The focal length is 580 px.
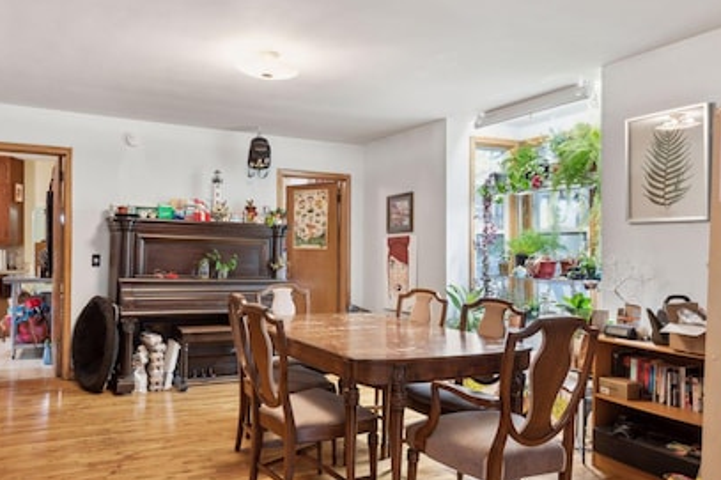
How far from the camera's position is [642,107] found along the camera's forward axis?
369 cm

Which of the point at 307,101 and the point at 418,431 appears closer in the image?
the point at 418,431

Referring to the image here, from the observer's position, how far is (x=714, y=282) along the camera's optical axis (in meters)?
2.14

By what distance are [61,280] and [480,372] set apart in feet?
13.9

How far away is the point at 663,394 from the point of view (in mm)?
3090

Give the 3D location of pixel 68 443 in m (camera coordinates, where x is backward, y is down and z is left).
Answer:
(-3.44, 1.25, 1.79)

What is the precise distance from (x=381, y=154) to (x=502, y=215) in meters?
1.56

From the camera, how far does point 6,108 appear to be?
491cm

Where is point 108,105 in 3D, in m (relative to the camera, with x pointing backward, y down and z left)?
(-4.90, -1.14, 2.15)

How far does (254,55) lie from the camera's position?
3.60 meters

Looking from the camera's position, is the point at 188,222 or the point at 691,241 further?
the point at 188,222

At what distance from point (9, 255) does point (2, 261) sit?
0.17m

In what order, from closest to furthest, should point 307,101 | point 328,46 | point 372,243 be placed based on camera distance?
point 328,46 → point 307,101 → point 372,243

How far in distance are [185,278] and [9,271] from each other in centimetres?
393

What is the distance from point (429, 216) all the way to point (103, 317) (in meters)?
3.10

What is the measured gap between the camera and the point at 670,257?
3490 mm

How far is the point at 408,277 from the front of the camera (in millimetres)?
5931

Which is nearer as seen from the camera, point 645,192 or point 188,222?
point 645,192

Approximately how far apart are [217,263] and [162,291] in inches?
26.3

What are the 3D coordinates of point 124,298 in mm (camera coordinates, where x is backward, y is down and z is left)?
(-4871, 501, 2017)

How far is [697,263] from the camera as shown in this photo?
11.0 ft

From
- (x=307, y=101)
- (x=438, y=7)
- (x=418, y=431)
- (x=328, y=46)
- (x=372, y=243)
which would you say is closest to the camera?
(x=418, y=431)

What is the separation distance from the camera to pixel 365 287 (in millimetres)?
6588
